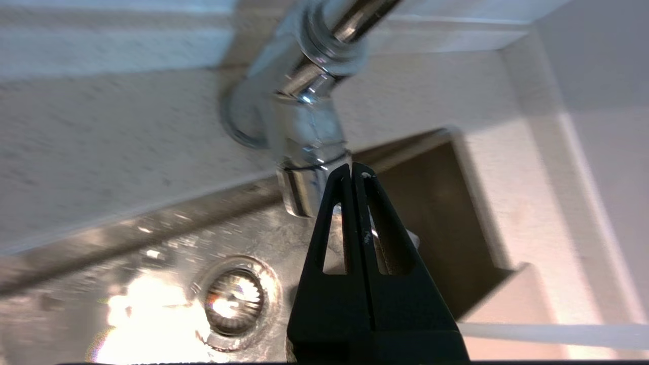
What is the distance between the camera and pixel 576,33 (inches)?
Roughly 14.4 inches from the viewpoint.
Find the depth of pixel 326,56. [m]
Roughly 0.161 metres.
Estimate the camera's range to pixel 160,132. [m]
Depth: 0.220 metres.
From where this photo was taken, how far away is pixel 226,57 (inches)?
About 9.6 inches from the camera.
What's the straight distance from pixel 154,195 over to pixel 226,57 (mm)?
My estimate is 113 millimetres.
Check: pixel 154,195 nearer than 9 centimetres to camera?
no
